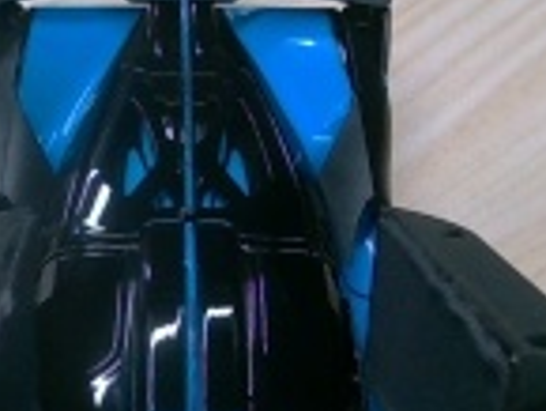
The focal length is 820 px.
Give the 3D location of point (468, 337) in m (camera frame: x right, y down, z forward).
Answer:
(0.017, 0.012, 0.078)

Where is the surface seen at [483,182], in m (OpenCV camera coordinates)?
(0.039, -0.004, 0.163)

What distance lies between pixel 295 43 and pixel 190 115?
0.024m

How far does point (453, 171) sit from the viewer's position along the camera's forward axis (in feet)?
0.538

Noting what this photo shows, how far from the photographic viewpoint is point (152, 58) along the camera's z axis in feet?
0.383

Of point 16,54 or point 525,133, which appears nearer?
point 16,54

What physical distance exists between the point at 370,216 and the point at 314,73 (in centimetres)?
2.5

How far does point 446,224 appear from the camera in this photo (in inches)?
3.85

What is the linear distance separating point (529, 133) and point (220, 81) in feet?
0.262

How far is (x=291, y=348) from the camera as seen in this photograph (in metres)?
0.093

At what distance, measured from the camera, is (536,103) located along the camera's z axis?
176 mm

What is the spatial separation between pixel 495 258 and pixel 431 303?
0.41 inches

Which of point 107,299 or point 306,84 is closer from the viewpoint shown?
point 107,299

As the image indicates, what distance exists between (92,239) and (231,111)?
0.028m

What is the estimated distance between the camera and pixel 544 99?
177mm

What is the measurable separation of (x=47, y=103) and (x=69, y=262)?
28 millimetres

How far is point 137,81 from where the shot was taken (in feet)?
0.372

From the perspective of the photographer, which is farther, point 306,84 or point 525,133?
point 525,133

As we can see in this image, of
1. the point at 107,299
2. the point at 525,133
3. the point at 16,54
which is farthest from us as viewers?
the point at 525,133

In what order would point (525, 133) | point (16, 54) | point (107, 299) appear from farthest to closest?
point (525, 133), point (16, 54), point (107, 299)

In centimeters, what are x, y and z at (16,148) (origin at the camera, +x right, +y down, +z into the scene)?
(-3.4, -0.8, 10.5)

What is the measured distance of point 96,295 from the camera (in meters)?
0.092

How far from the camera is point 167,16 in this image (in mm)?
123
